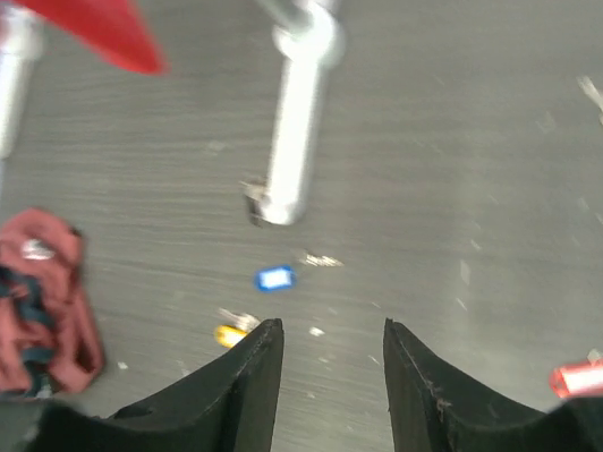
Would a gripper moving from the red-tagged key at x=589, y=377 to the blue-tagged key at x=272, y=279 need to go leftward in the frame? yes
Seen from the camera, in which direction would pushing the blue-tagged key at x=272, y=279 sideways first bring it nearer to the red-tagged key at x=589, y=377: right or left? right
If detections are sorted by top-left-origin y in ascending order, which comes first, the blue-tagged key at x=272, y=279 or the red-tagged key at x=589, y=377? the blue-tagged key
